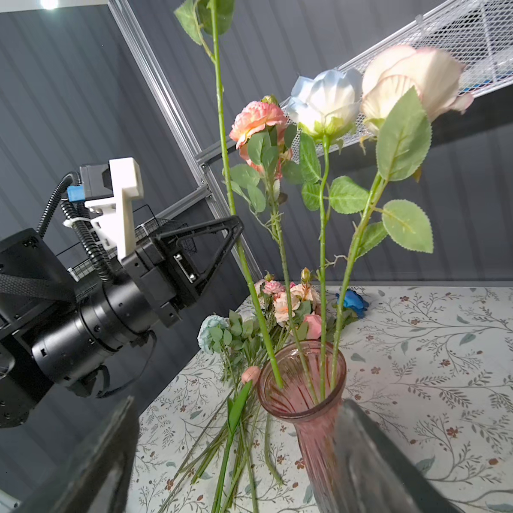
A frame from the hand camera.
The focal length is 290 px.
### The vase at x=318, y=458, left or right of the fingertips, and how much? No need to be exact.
Around 9 centimeters to the right.

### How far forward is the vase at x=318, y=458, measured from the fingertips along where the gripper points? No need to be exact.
I'd say 12 centimeters.

